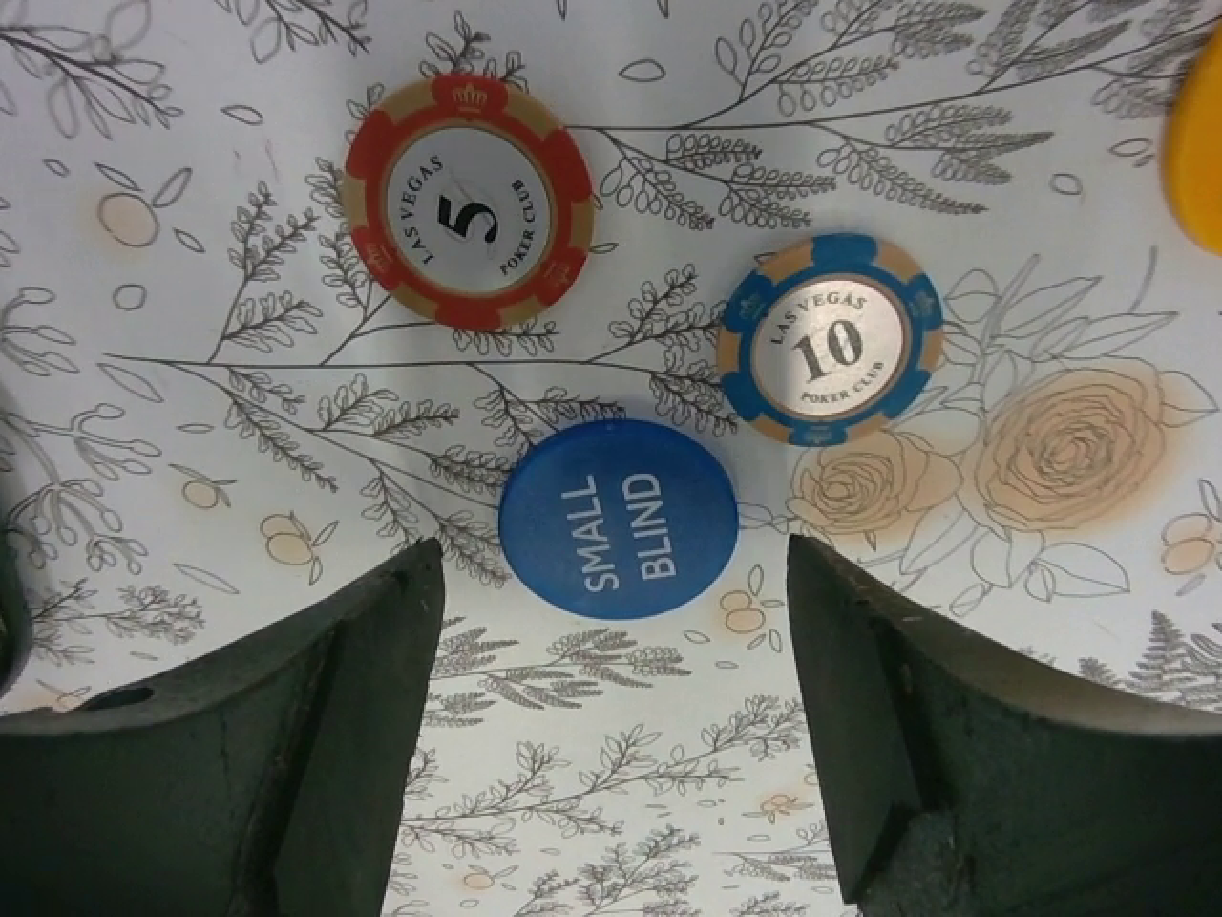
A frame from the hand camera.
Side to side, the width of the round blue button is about 1.9 inches.
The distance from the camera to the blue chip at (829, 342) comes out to 5.2 inches.
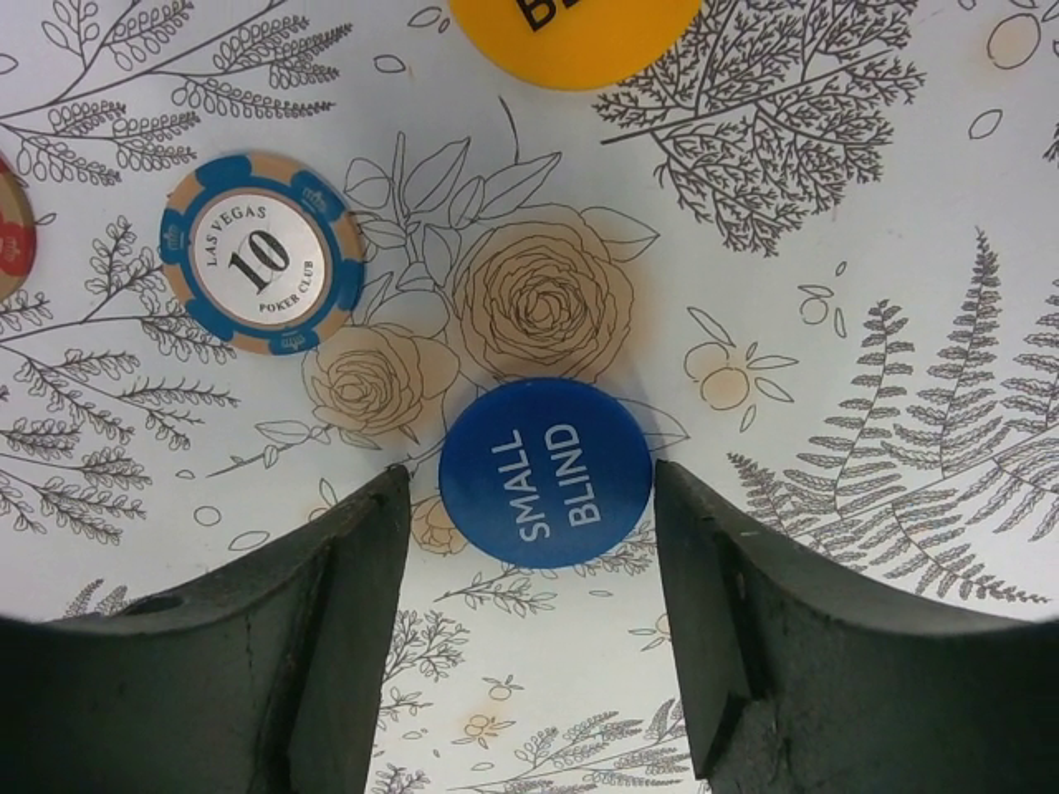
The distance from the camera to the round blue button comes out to 5.4 inches.
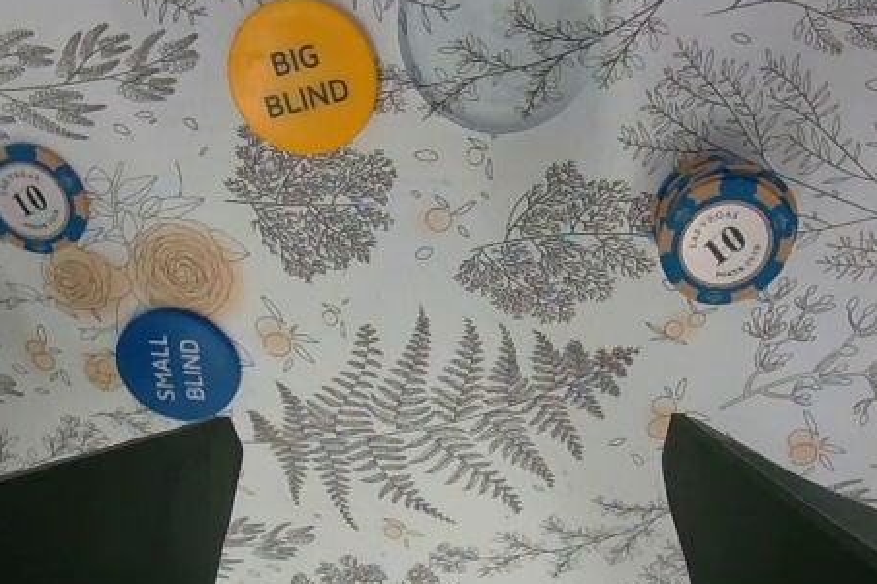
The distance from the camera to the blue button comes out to 11.7 inches.
